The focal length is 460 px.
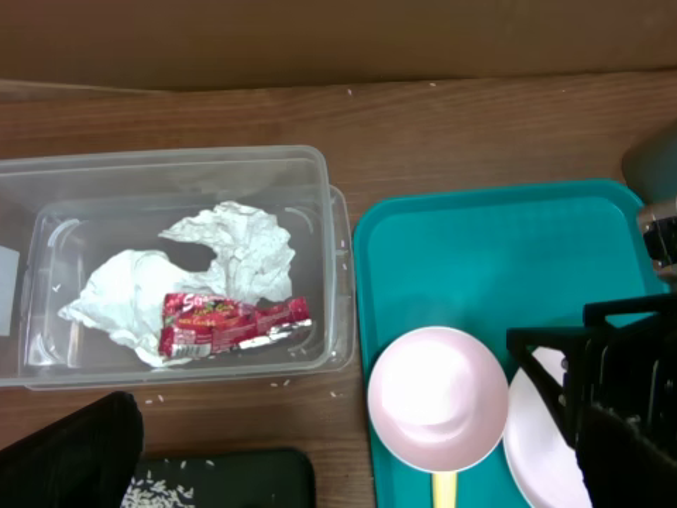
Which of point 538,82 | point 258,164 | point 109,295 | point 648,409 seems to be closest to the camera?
point 648,409

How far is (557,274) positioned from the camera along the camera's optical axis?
1.482ft

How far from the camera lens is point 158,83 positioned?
1.714 ft

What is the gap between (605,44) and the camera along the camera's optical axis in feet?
1.535

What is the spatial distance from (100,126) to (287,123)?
0.684ft

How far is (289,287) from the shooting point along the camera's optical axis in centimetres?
45.6

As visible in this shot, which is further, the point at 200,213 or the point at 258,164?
the point at 200,213

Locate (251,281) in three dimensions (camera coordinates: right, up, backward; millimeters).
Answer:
(-84, -27, -452)

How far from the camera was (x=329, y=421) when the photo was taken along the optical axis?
432 millimetres

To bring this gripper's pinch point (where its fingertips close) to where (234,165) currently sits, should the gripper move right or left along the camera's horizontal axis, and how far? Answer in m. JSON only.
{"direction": "left", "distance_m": 0.094}

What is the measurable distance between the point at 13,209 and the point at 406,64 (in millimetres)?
422

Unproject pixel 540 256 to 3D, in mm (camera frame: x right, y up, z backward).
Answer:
(207, -2, -457)

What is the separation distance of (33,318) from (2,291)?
0.131ft

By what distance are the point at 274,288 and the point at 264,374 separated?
0.083 meters

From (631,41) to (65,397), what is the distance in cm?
67.7

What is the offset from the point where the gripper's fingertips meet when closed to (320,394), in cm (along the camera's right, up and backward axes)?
(-2.0, -10.0, -34.3)

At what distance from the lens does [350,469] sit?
42.0cm

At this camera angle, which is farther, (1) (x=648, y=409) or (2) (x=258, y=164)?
(2) (x=258, y=164)

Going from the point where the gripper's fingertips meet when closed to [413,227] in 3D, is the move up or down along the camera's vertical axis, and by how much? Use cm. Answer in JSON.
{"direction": "up", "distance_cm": 6.1}

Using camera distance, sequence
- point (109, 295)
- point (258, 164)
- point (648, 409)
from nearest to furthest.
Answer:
point (648, 409) → point (258, 164) → point (109, 295)

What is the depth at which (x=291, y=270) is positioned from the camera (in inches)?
18.27

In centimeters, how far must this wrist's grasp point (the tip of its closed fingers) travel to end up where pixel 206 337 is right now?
35.2

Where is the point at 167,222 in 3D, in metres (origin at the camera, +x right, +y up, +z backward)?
(-0.175, 0.033, -0.478)

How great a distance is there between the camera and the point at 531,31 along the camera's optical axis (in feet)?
1.473

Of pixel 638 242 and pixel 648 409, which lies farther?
pixel 638 242

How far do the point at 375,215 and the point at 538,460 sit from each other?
0.909 ft

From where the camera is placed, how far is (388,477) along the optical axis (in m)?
0.412
